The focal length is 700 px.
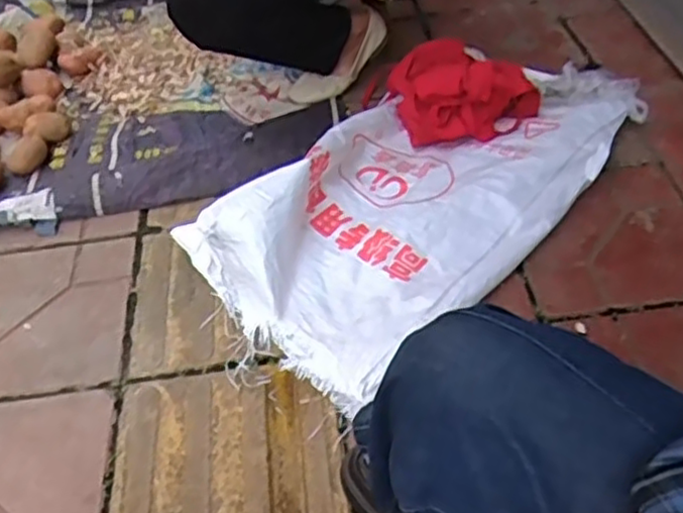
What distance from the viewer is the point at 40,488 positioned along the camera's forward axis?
885mm

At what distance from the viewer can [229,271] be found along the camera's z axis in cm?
106.1

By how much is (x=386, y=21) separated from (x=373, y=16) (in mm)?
84

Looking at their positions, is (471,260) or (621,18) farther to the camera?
(621,18)

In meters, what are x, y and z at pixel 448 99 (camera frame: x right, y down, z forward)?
(0.188, -0.276, 1.241)

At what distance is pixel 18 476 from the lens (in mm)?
898

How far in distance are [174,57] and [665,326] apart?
43.92 inches

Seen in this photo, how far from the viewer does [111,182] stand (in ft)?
4.015

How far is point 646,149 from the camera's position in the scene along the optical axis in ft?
4.165

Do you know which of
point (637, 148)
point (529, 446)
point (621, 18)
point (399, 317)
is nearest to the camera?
point (529, 446)

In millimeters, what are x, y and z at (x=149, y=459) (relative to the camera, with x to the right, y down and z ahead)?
(-247, 262, 907)

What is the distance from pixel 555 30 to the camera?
5.157 ft

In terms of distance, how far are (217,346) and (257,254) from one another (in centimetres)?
14.5

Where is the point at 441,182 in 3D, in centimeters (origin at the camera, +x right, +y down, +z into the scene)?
(16.6, -12.3, 117.3)

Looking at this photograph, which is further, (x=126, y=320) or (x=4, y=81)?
(x=4, y=81)

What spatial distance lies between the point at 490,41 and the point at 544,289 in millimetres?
761

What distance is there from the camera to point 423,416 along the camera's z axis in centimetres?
41.3

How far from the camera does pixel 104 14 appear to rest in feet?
5.579

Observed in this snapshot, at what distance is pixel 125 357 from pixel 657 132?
1.004 meters

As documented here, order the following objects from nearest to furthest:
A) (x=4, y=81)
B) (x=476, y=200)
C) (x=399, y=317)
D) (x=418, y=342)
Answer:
(x=418, y=342), (x=399, y=317), (x=476, y=200), (x=4, y=81)

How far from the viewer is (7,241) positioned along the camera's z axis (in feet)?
3.951

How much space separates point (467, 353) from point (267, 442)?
0.567 m

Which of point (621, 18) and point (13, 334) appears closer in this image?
point (13, 334)
